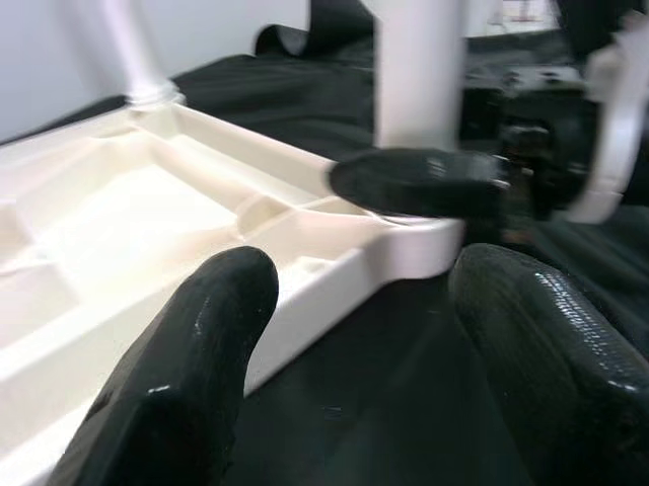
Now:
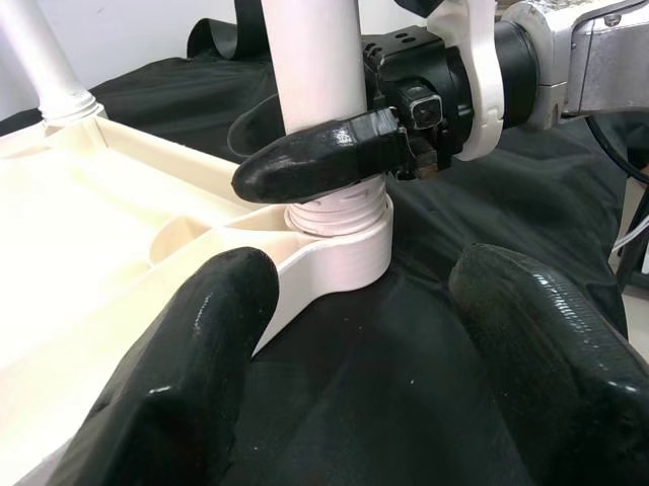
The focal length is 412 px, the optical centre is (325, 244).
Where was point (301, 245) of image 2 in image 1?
[375, 230]
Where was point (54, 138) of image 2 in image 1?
[139, 121]
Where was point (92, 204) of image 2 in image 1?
[172, 184]
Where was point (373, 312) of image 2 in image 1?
[444, 301]
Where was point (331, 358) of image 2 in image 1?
[402, 340]
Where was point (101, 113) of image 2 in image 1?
[181, 102]
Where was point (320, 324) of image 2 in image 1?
[392, 308]
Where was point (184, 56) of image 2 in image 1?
[251, 53]
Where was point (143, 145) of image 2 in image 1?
[221, 132]
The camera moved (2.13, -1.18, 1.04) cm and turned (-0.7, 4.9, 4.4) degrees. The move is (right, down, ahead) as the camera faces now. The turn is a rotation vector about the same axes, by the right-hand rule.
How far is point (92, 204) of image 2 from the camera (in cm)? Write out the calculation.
Match in image 1: (172, 184)
Lens distortion: small
Corrected for the turn = (172, 184) rotated by (0.7, -4.9, -4.4) degrees = (126, 190)
Parallax in x = 126 - 92 = 34 px
Pixels from centre = 126 - 325 = -199 px
Depth = (focal length * move right - pixels from centre * move ahead) / parallax = (412 * 2.13 - (-199) * 1.04) / 34 = (877.56 - (-206.96)) / 34 = 1084.52 / 34 = 31.9 cm
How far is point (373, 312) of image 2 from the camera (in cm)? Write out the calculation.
Match in image 1: (444, 301)
Lens distortion: small
Corrected for the turn = (444, 301) rotated by (0.7, -4.9, -4.4) degrees = (410, 287)
Parallax in x = 410 - 373 = 37 px
Pixels from centre = 410 - 325 = 85 px
Depth = (focal length * move right - pixels from centre * move ahead) / parallax = (412 * 2.13 - 85 * 1.04) / 37 = (877.56 - 88.4) / 37 = 789.16 / 37 = 21.3 cm
